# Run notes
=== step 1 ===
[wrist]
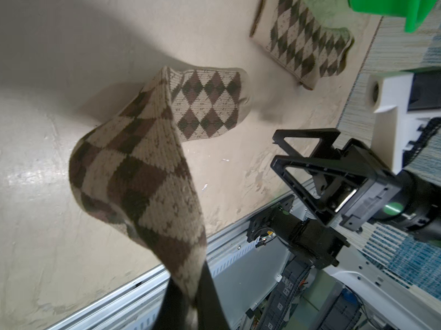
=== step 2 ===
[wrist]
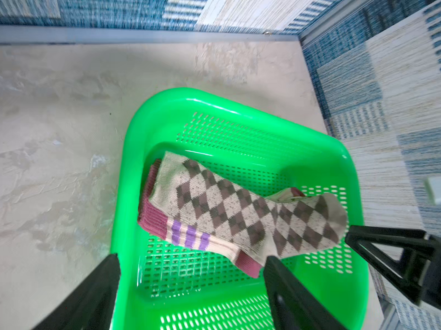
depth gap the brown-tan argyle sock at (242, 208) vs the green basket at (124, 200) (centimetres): 12
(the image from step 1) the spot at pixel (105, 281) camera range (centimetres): 21
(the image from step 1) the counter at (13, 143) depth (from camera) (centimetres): 11
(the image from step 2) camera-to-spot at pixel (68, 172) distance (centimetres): 19
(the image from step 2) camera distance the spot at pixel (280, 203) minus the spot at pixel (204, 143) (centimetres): 5
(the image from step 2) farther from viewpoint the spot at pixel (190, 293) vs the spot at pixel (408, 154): spot at pixel (408, 154)
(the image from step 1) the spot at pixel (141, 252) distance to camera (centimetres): 23
